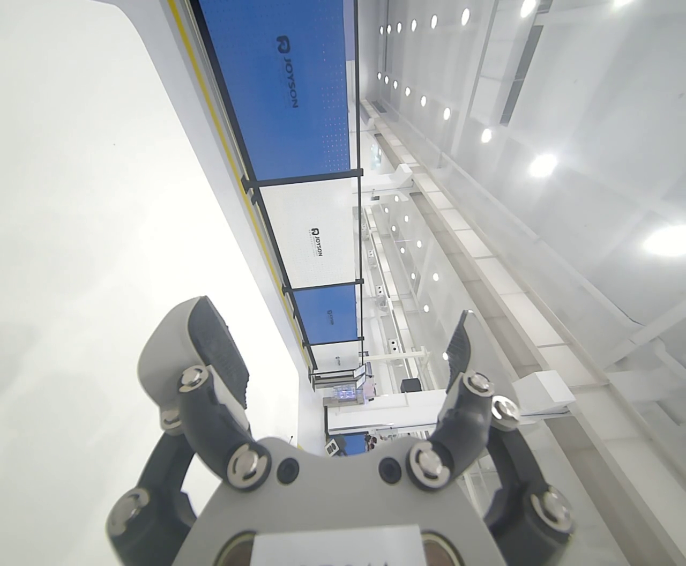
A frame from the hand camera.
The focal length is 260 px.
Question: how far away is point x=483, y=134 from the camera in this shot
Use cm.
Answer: 438.0 centimeters

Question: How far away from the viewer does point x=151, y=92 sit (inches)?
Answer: 11.6 inches

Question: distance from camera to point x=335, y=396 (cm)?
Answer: 488.5 centimeters

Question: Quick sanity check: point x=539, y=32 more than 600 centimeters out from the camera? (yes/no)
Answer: no

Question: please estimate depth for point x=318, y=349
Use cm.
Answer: 379.3 centimeters

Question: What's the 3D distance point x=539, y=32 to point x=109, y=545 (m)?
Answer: 5.552 meters

